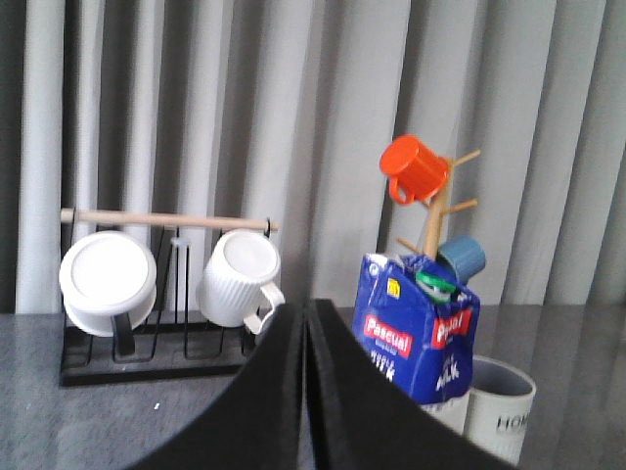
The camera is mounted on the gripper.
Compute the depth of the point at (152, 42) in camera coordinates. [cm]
63.0 cm
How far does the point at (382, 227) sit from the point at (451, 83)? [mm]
275 mm
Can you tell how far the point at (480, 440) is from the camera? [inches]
15.6 in
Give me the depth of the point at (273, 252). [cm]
54.3 cm
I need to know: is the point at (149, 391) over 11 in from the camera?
yes
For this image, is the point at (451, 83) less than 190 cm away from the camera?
yes
